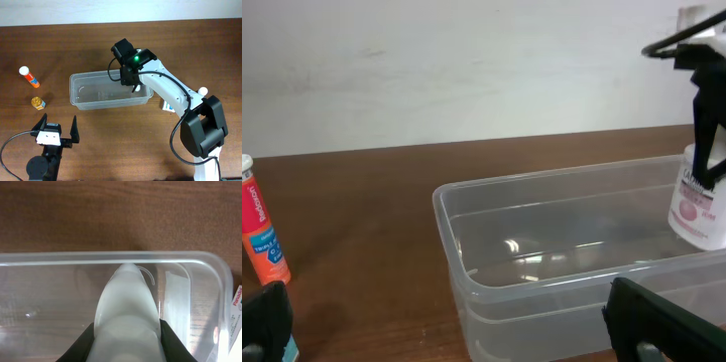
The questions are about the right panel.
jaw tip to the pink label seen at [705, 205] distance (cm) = 32
